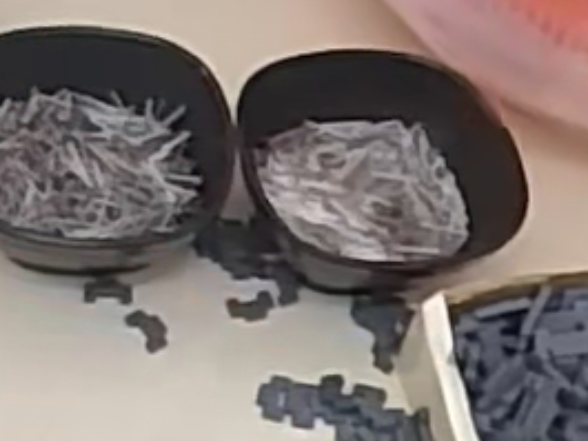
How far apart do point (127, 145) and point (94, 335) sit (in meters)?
0.077

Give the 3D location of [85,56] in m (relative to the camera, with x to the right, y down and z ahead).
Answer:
(-0.083, -0.065, 0.552)

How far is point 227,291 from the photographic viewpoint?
1.768 feet

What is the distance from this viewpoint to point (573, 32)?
537mm

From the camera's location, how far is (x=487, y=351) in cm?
49.7

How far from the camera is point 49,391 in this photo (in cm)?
50.6

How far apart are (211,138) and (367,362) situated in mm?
106

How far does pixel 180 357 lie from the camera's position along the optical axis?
0.518m

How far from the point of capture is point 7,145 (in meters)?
0.523

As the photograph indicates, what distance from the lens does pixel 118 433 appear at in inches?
19.56

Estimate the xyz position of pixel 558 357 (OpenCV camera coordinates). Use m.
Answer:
(0.093, 0.049, 0.502)

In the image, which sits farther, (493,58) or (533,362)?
(493,58)

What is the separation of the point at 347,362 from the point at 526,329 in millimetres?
67

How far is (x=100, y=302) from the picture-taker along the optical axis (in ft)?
1.722

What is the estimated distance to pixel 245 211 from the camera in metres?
0.552

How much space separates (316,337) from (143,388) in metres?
0.069

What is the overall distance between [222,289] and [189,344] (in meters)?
0.029

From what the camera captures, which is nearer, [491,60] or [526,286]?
[526,286]

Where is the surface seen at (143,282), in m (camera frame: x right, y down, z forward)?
(-0.058, 0.024, 0.533)

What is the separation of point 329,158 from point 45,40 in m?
0.123
